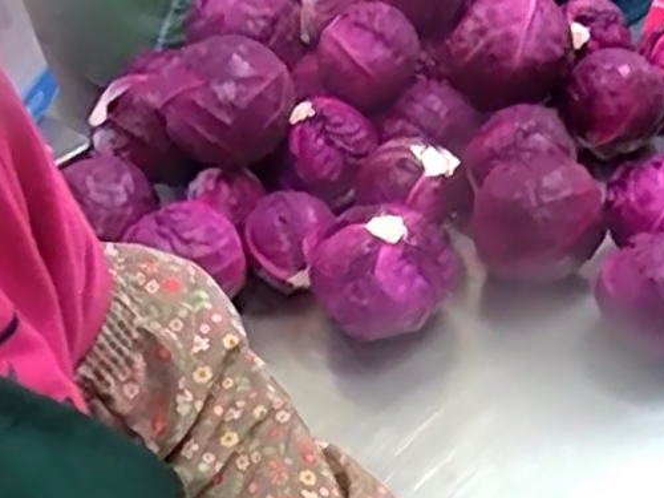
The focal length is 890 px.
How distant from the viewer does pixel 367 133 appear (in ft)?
3.36

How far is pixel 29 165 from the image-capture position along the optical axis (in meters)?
0.29

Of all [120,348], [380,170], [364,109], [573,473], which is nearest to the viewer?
[120,348]

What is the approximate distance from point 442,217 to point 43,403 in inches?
28.28

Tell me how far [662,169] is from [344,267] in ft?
1.05

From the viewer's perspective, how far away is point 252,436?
44.4 cm

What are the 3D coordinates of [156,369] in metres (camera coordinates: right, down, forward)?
(-0.076, 0.053, 0.393)

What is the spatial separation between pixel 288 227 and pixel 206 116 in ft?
0.46

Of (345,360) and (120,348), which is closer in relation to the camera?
(120,348)

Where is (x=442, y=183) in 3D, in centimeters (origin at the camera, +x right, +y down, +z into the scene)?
(11.6, -6.7, 93.2)

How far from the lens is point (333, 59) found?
102.2cm

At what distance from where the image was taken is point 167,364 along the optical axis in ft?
1.30

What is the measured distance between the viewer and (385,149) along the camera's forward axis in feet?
3.09

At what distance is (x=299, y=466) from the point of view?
1.458 ft

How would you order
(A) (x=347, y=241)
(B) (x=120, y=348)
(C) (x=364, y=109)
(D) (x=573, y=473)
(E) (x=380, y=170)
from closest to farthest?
(B) (x=120, y=348), (D) (x=573, y=473), (A) (x=347, y=241), (E) (x=380, y=170), (C) (x=364, y=109)

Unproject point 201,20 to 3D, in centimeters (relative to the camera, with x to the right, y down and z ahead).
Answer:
(-15.0, -26.5, 108.2)

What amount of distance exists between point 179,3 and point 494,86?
0.45m

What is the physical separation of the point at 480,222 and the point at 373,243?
0.393 feet

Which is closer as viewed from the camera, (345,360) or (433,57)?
(345,360)

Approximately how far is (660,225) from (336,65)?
0.41 meters

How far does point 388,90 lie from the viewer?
3.393 ft

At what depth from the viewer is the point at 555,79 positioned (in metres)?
1.06

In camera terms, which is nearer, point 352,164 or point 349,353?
point 349,353
